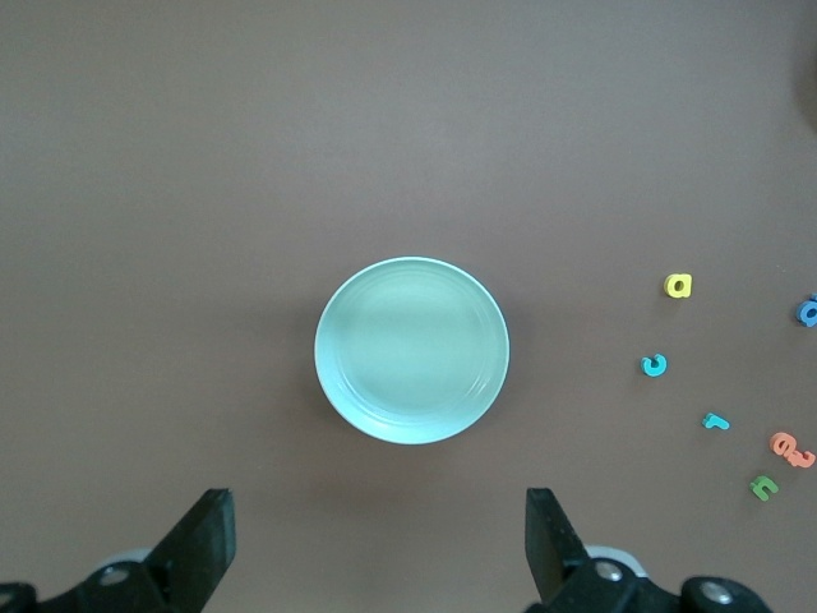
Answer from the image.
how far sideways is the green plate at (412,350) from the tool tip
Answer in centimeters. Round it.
right by 1cm
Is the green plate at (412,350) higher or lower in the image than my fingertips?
higher
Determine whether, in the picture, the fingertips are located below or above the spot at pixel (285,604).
above
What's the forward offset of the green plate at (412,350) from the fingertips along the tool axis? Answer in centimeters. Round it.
36cm
